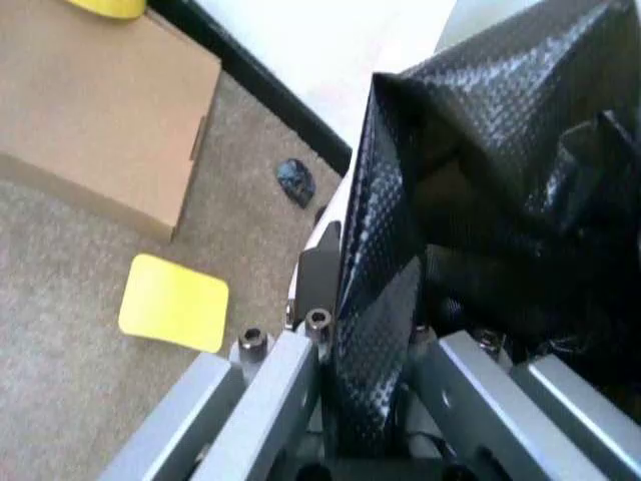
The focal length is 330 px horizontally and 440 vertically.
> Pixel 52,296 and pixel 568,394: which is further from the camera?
Pixel 52,296
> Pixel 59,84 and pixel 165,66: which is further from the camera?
Pixel 165,66
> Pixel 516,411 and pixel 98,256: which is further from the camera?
Pixel 98,256
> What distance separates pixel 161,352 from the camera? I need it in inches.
About 14.9 inches
